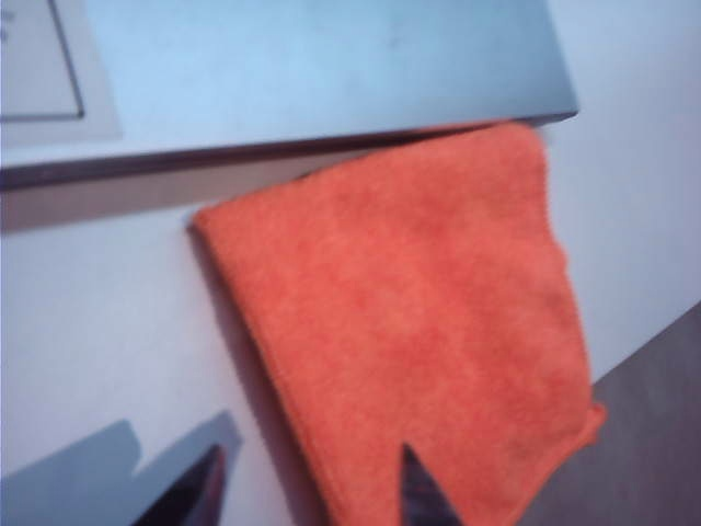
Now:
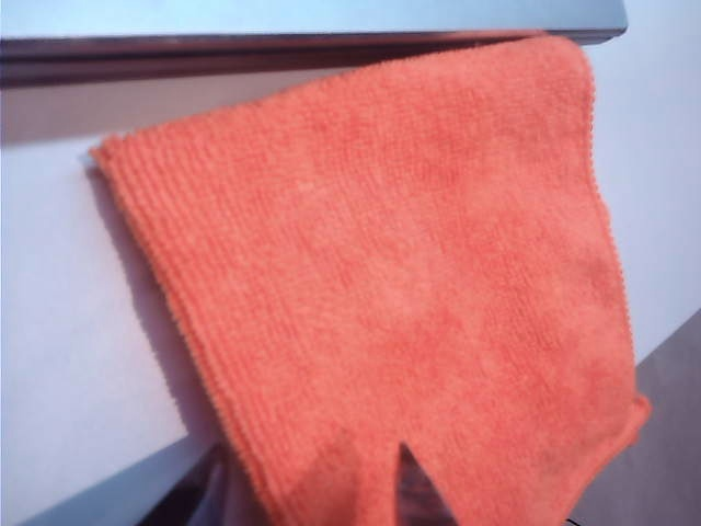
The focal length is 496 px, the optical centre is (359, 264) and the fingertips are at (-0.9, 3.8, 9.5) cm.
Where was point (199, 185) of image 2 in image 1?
[264, 238]
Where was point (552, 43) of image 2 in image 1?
[512, 131]
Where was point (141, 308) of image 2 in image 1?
[221, 321]
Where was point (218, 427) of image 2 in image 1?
[276, 402]
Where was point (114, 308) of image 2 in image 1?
[200, 319]
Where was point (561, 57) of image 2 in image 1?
[519, 141]
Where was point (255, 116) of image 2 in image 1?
[299, 190]
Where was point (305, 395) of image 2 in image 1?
[334, 384]
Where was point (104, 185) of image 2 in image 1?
[200, 238]
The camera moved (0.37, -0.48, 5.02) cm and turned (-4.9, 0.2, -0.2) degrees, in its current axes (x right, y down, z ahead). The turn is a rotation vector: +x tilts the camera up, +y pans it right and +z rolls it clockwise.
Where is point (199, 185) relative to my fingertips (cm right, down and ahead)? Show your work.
In image 1: (264, 238)
Lens distortion: small
Corrected for the turn = (264, 238) rotated by (4.9, -0.2, 0.2) degrees = (262, 195)
Parallax in x = 262 - 199 = 63 px
Pixels from centre = 262 - 359 = -97 px
Depth = (focal length × move right - pixels from centre × move ahead) / parallax = (496 × 0.37 - (-97) × 5.02) / 63 = (183.52 - (-486.94)) / 63 = 670.46 / 63 = 10.6 cm
Right of the camera = (x - centre x) × depth / focal length = (199 - 359) × 10.6 / 496 = -3.4 cm
Down from the camera = (y - centre y) × depth / focal length = (185 - 264) × 10.6 / 496 = -1.7 cm
From the fingertips = (right, down, depth) - fingertips = (-3.4, -1.7, 10.6) - (-0.9, 3.8, 9.5) = (-2.5, -5.5, 1.1) cm
Between the fingers? no
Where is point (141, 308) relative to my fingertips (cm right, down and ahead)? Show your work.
In image 1: (221, 321)
Lens distortion: small
Corrected for the turn = (221, 321) rotated by (4.9, -0.2, 0.2) degrees = (220, 278)
Parallax in x = 220 - 141 = 79 px
Pixels from centre = 220 - 359 = -139 px
Depth = (focal length × move right - pixels from centre × move ahead) / parallax = (496 × 0.37 - (-139) × 5.02) / 79 = (183.52 - (-697.78)) / 79 = 881.3 / 79 = 11.2 cm
Right of the camera = (x - centre x) × depth / focal length = (141 - 359) × 11.2 / 496 = -4.9 cm
Down from the camera = (y - centre y) × depth / focal length = (308 - 264) × 11.2 / 496 = 1.0 cm
From the fingertips = (right, down, depth) - fingertips = (-4.9, 1.0, 11.2) - (-0.9, 3.8, 9.5) = (-4.0, -2.8, 1.7) cm
Between the fingers? no
